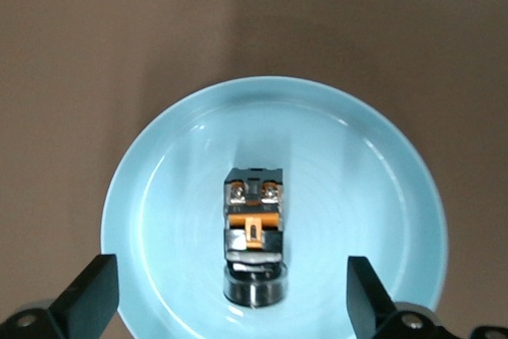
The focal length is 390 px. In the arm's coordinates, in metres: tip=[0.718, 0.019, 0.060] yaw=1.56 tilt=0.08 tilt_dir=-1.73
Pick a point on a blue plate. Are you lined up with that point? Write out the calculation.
Blue plate: pixel (362, 197)
Spot straight below the gripper: (241, 252)
Offset right in the image ≈ 0.064 m
Offset up in the image ≈ 0.020 m
Image right, in the arm's axes = (cos(yaw), sin(yaw)) = (cos(1.56), sin(1.56)) = (0.011, 1.000)
Image up, in the arm's axes = (-sin(yaw), cos(yaw)) = (-1.000, 0.011)
Move = offset right * image right + offset up * image up = 0.064 * (0.011, 1.000) + 0.020 * (-1.000, 0.011) = (-0.019, 0.064) m
New position = tip + move = (0.718, 0.019) + (-0.019, 0.064) = (0.699, 0.083) m
Distance to move = sqrt((-0.019)^2 + 0.064^2) = 0.067 m
Lined up (within 0.02 m)? 0.067 >= 0.02, so no
